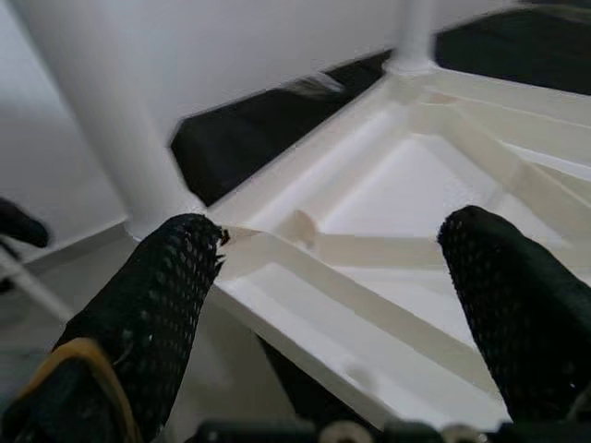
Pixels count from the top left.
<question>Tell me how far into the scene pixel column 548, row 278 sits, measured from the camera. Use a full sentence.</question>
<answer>The camera sees pixel column 548, row 278 at a depth of 6.5 cm.</answer>
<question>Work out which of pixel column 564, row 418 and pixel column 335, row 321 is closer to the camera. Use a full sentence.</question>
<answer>Between pixel column 564, row 418 and pixel column 335, row 321, the one closer to the camera is pixel column 564, row 418.</answer>
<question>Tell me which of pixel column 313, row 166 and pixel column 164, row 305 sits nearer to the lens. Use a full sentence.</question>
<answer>Comparing how far pixel column 313, row 166 and pixel column 164, row 305 are from the camera, the nearer is pixel column 164, row 305.</answer>
